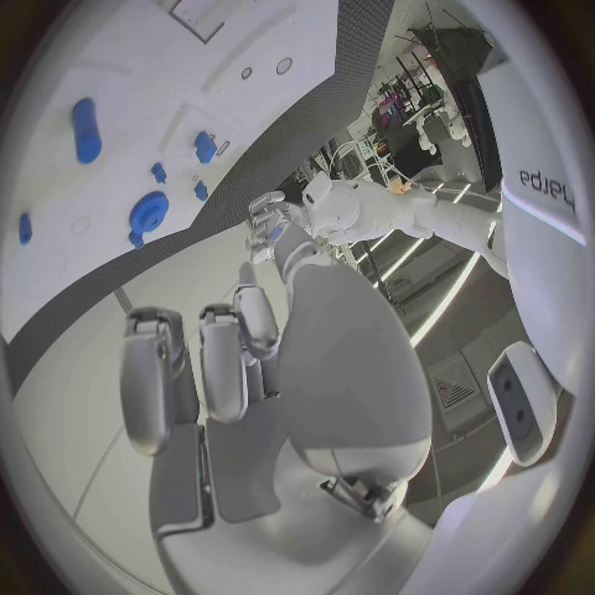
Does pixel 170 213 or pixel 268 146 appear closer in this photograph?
pixel 170 213

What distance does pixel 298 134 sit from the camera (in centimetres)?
33.2

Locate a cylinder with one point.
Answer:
(86, 130)

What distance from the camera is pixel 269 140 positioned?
11.18 inches

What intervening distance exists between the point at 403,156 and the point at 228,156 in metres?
3.983

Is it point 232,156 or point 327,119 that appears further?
point 327,119

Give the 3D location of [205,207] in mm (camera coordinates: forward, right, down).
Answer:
(335, -198, -167)

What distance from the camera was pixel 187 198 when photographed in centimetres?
24.7

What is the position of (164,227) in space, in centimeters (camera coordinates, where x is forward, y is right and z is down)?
(25.2, -24.0, -10.7)

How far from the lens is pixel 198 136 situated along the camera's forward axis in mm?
143

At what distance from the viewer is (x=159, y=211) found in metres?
0.179

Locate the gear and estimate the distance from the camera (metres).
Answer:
(149, 212), 0.167 metres

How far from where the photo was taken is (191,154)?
0.162 metres

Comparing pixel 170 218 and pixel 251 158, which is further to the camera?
pixel 251 158

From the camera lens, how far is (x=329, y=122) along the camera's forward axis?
14.03 inches

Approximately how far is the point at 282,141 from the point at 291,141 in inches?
1.83

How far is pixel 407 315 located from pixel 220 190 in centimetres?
352.7

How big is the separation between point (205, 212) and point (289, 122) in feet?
0.836

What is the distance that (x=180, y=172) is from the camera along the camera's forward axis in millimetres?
178

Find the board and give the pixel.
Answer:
(187,76)
